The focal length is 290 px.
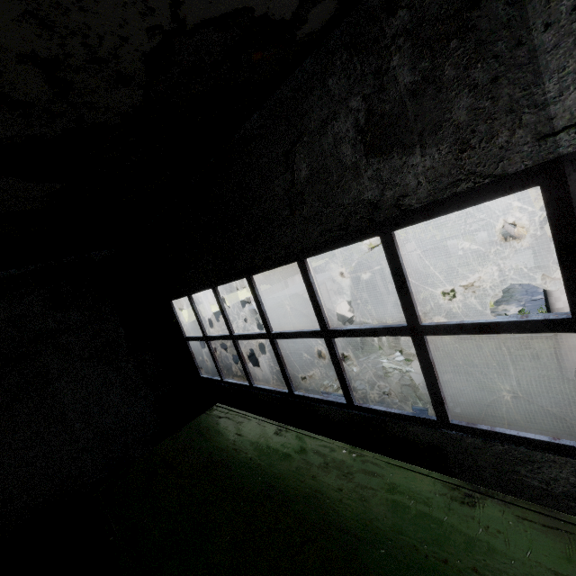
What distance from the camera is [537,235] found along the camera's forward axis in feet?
21.9

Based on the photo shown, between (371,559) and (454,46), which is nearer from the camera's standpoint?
(371,559)

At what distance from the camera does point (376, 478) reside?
2.53 m

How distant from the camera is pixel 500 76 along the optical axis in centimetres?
204

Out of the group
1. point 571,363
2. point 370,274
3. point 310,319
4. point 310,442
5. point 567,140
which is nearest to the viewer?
point 567,140

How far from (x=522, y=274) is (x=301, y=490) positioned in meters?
17.6

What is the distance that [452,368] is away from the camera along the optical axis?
30.2 feet

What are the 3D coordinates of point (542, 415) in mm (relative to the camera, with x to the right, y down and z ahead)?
(5328, 2669, 6035)

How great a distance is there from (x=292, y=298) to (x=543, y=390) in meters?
8.18

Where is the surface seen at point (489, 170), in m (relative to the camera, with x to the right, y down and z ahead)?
(1.57, -0.92, 2.25)

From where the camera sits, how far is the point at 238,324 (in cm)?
1462

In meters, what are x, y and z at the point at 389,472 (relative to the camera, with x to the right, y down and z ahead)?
(0.89, 1.63, 2.54)

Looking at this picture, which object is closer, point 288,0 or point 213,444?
point 288,0

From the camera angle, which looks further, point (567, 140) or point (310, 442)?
point (310, 442)

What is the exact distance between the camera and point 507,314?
37.6 feet

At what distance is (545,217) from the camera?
6398 millimetres

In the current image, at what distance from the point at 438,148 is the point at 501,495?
2681mm

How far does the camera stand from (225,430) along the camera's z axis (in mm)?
4191

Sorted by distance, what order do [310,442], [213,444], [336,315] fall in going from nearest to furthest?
[310,442] < [213,444] < [336,315]

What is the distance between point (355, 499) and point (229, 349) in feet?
40.2

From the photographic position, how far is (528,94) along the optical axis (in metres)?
1.97

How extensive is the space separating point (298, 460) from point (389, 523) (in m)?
1.16

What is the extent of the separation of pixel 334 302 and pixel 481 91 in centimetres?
1220
